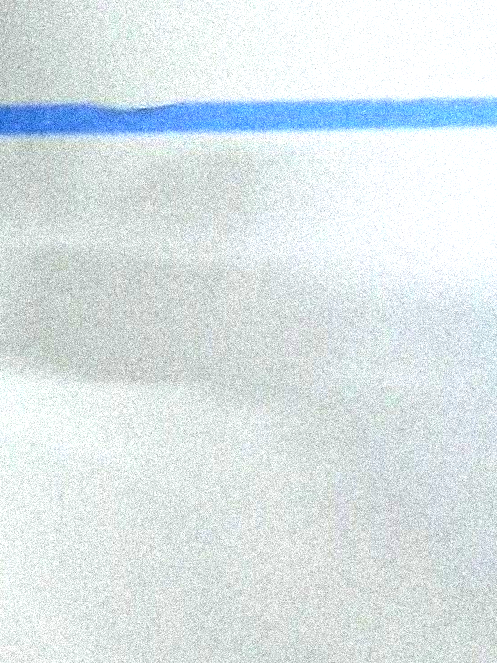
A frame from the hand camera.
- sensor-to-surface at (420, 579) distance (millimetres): 262
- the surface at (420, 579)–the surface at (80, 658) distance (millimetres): 106
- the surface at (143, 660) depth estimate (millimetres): 262
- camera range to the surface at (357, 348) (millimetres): 262
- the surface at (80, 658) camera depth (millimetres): 262
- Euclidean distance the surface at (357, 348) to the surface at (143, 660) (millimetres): 114
